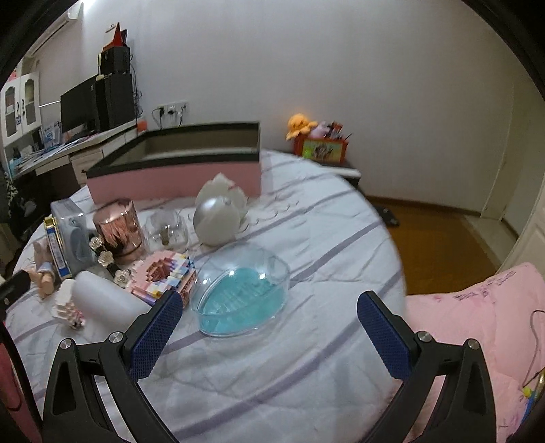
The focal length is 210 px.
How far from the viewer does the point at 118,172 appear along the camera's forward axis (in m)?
0.23

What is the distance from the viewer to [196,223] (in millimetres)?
178

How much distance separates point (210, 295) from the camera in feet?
0.48

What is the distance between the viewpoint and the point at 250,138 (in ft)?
1.37

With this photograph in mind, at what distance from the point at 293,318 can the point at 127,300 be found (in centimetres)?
10.6

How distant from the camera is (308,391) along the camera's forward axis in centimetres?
9.2

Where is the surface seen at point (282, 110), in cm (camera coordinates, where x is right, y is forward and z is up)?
(9.3, 119.8, 79.3)

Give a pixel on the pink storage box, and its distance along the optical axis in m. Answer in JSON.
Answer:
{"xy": [173, 179], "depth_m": 0.242}

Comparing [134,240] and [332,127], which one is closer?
[134,240]

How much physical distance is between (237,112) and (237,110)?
0.57 inches

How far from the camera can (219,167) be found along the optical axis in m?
0.24

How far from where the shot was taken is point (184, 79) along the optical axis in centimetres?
101.4

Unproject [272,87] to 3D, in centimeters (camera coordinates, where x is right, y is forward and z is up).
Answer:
(2.3, 109.4, 91.8)

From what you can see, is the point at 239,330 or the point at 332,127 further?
the point at 332,127

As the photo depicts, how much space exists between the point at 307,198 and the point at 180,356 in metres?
0.22

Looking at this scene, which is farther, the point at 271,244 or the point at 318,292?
the point at 271,244

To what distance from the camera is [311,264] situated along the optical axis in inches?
6.80

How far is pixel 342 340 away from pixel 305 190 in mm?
203

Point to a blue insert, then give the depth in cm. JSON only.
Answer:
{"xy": [240, 294], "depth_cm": 14.8}
